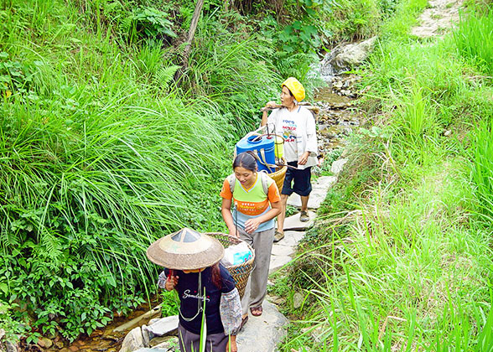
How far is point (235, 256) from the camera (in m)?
3.629
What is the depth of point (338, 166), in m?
8.109
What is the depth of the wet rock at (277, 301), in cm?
486.3
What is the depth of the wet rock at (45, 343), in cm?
433.2
